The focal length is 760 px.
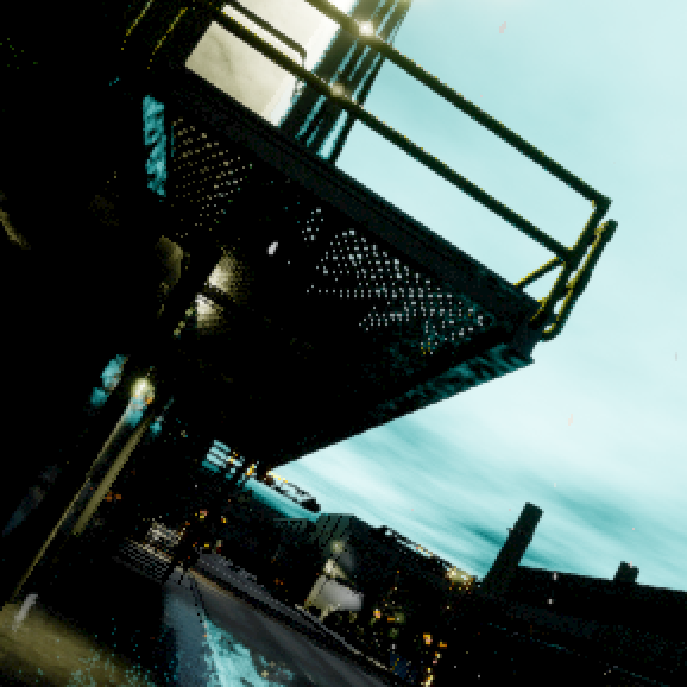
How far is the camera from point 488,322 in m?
5.91

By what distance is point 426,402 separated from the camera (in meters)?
7.24

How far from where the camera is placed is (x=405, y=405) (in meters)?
7.67

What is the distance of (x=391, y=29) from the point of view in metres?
18.3

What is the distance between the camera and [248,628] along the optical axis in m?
33.1

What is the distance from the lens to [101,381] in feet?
24.8

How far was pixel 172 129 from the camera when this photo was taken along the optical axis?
5.90 metres
